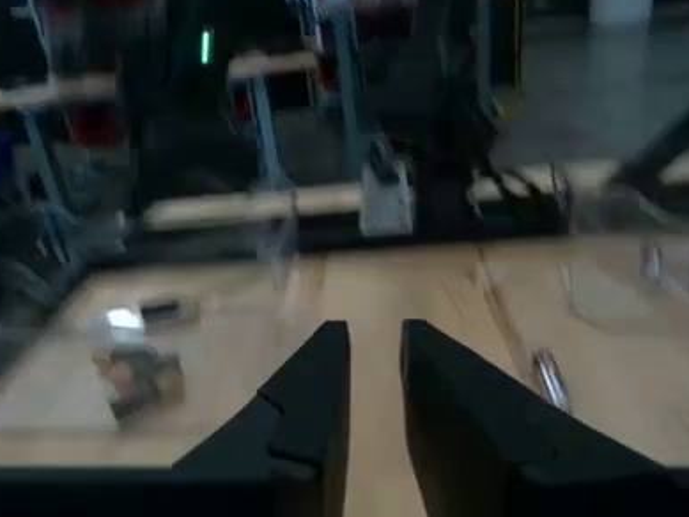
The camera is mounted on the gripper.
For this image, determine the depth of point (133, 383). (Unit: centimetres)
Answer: 36.8 centimetres
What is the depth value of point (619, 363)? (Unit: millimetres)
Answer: 375 millimetres
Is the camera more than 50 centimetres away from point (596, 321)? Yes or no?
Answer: no
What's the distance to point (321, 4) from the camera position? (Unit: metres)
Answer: 2.413 metres
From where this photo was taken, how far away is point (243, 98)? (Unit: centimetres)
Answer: 304.5 centimetres
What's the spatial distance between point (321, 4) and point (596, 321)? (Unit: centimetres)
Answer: 230.9 centimetres
